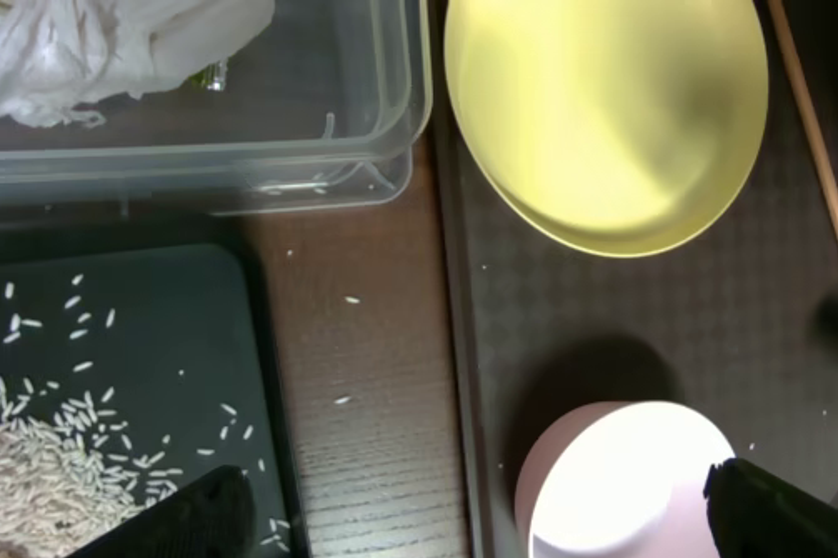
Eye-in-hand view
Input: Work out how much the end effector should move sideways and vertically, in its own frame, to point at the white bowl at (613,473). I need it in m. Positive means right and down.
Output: (+0.073, +0.135)
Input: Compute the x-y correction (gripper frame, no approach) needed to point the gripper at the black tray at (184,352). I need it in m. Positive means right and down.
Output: (-0.124, +0.048)
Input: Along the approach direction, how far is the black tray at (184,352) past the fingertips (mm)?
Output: 125
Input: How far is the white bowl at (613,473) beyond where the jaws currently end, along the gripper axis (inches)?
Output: 5.7
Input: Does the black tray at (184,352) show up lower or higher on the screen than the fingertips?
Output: higher
